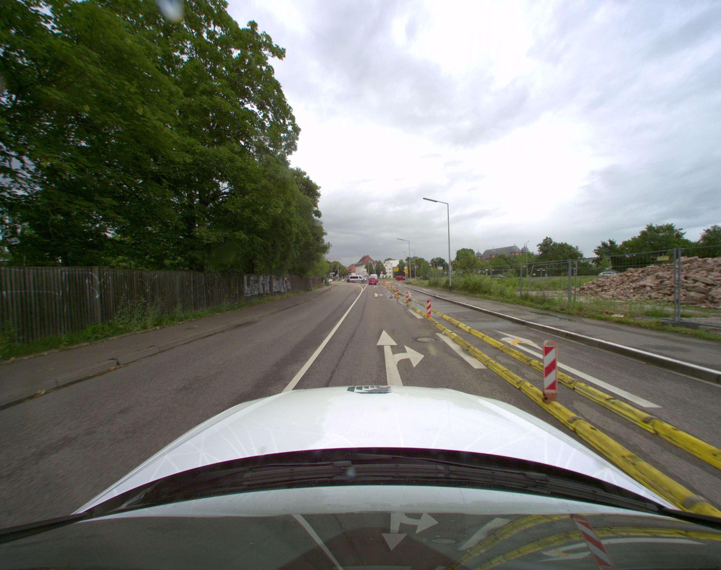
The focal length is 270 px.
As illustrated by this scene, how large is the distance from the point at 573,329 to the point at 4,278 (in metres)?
13.1

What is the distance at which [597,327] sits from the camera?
6889 millimetres

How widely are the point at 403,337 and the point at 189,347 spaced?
197 inches

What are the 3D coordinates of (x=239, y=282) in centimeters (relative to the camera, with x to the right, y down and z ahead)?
(-746, -5, 1595)

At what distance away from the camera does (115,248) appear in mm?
8253

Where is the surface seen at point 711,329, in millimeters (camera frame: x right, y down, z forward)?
(7585, 1002, 5924)

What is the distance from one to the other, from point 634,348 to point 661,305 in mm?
8188

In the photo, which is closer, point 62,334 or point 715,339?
point 715,339

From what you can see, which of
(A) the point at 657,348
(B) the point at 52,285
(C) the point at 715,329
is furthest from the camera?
(B) the point at 52,285

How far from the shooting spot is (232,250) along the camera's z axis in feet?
38.2

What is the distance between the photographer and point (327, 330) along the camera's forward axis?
25.3ft

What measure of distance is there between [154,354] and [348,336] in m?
4.19

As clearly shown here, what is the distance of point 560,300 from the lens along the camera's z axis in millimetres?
11152

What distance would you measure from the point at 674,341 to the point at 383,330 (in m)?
6.03

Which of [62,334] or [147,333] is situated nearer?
[62,334]

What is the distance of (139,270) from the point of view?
9.14m

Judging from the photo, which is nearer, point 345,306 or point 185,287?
point 185,287

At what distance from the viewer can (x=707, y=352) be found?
4594 mm

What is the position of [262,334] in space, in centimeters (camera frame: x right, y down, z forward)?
(-285, 140, 747)

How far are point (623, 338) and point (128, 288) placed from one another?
44.4ft

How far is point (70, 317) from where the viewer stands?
23.1ft

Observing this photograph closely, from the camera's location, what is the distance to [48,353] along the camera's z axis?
554 centimetres

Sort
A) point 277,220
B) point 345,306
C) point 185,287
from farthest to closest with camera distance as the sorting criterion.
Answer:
point 345,306 > point 277,220 > point 185,287
